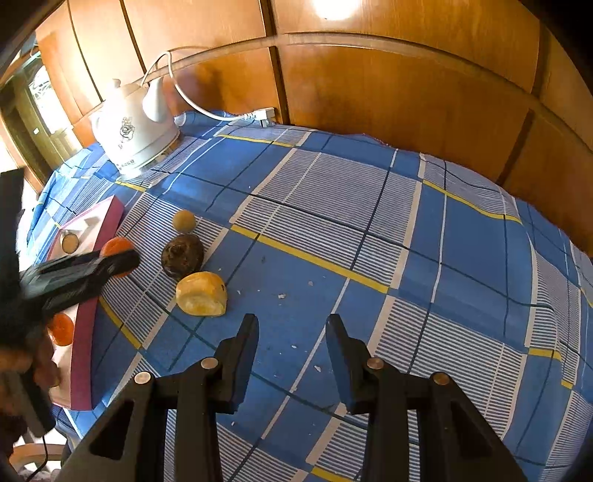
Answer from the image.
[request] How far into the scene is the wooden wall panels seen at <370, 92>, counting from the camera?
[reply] 24.6 centimeters
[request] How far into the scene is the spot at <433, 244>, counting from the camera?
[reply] 19.2 centimeters
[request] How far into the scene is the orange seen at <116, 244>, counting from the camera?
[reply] 15.8 centimeters
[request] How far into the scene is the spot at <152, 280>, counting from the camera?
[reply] 20.6 centimeters
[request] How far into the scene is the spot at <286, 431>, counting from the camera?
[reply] 13.0 centimeters
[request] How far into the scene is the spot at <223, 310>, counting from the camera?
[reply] 17.6 centimeters
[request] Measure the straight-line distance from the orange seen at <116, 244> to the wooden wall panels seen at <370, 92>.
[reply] 35.8 centimeters
